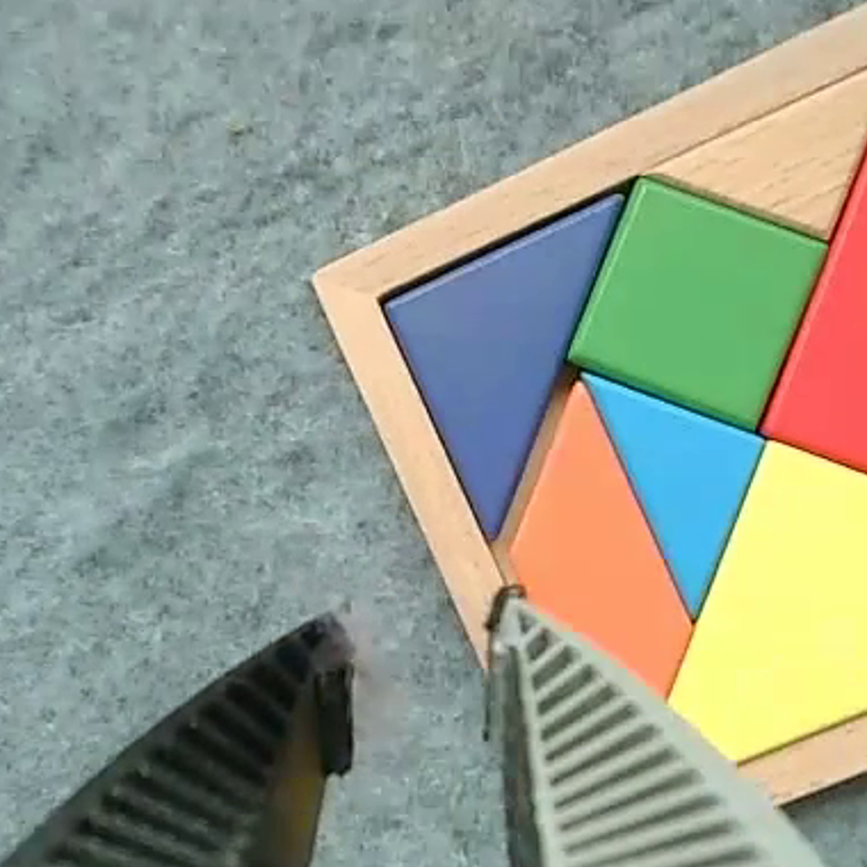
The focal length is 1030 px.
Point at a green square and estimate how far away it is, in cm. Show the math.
Location: (706, 286)
Endpoints: (604, 266), (791, 339)
Apparent span = sqrt((791 - 604)^2 + (339 - 266)^2) = 201 px
Physical span ≈ 3.5 cm
Distance = focal length * physical span / apparent span = 1030 * 3.5 / 201 = 17.9 cm
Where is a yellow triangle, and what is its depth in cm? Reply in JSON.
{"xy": [856, 594], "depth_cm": 17.8}
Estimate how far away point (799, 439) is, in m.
0.180
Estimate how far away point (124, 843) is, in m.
0.090
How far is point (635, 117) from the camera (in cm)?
18.7
